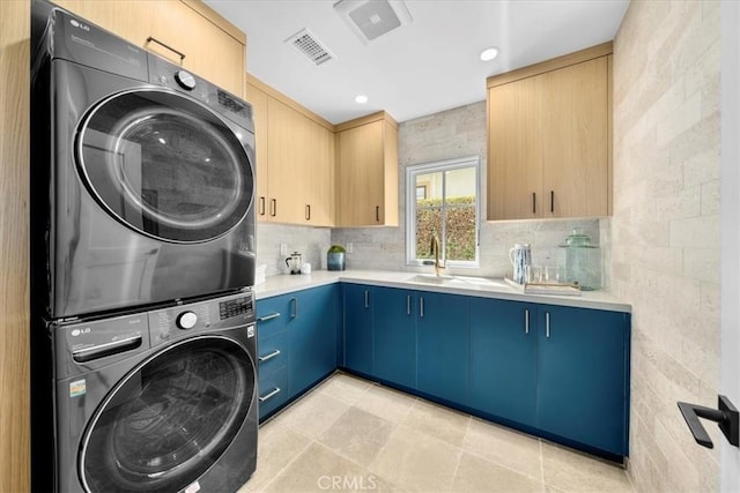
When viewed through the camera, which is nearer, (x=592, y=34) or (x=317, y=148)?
(x=592, y=34)

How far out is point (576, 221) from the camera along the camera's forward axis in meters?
2.03

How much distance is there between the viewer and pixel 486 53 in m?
1.74

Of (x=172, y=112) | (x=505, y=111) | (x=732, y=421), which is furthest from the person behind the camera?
(x=505, y=111)

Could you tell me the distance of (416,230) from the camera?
112 inches

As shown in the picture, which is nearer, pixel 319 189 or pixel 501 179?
pixel 501 179

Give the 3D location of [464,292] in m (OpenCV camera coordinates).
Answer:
(0.66, 0.32, 1.84)

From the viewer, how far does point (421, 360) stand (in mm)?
2025

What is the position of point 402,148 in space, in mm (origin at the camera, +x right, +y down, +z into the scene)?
(355, -1059, 2848)

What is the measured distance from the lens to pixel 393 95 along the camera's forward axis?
228 centimetres

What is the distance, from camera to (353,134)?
276 cm

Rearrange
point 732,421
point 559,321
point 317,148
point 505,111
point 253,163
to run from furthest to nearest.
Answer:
point 317,148 → point 505,111 → point 559,321 → point 253,163 → point 732,421

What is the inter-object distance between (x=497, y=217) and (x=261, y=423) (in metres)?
2.18

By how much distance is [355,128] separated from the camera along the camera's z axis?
2740 millimetres

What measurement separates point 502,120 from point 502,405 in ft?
6.53

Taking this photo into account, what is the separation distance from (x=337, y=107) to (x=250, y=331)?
2.15 m

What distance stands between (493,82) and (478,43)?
405 millimetres

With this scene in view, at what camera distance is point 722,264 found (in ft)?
1.55

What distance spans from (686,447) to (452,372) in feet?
3.75

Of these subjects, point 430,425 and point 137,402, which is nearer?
point 137,402

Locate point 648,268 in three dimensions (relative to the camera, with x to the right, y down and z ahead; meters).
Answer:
(1.23, 0.10, 1.16)

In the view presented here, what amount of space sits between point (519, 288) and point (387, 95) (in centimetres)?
188

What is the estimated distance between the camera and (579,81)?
1.70 m
